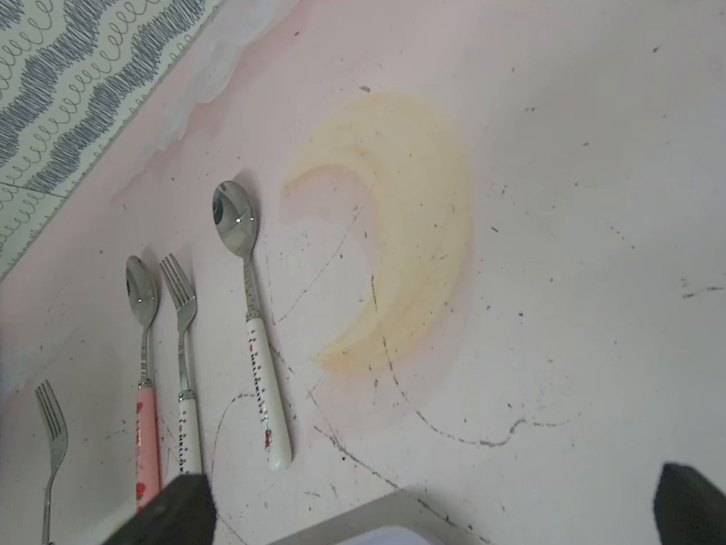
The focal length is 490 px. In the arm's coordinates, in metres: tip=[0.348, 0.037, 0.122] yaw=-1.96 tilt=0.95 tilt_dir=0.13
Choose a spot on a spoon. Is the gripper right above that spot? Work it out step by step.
Spoon: pixel (235, 215)
Going straight down, the gripper lands at: (598, 450)
Offset right in the image ≈ -0.222 m
Offset up in the image ≈ 0.123 m
Image right, in the arm's axes = (cos(yaw), sin(yaw)) = (cos(-1.96), sin(-1.96)) = (-0.379, -0.925)
Image up, in the arm's axes = (-sin(yaw), cos(yaw)) = (0.925, -0.379)
Move = offset right * image right + offset up * image up = -0.222 * (-0.379, -0.925) + 0.123 * (0.925, -0.379) = (0.198, 0.159) m
Target = tip + move = (0.348, 0.037) + (0.198, 0.159) = (0.546, 0.196) m
Length of the move = sqrt(0.198^2 + 0.159^2) = 0.254 m
Lined up (within 0.02 m)? 0.254 >= 0.02, so no
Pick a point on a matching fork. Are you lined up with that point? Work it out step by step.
Matching fork: pixel (177, 281)
Going straight down, the gripper lands at: (598, 450)
Offset right in the image ≈ -0.306 m
Offset up in the image ≈ 0.093 m
Image right, in the arm's axes = (cos(yaw), sin(yaw)) = (cos(-1.96), sin(-1.96)) = (-0.379, -0.925)
Image up, in the arm's axes = (-sin(yaw), cos(yaw)) = (0.925, -0.379)
Move = offset right * image right + offset up * image up = -0.306 * (-0.379, -0.925) + 0.093 * (0.925, -0.379) = (0.202, 0.248) m
Target = tip + move = (0.348, 0.037) + (0.202, 0.248) = (0.550, 0.285) m
Length of the move = sqrt(0.202^2 + 0.248^2) = 0.320 m
Lined up (within 0.02 m)? 0.320 >= 0.02, so no
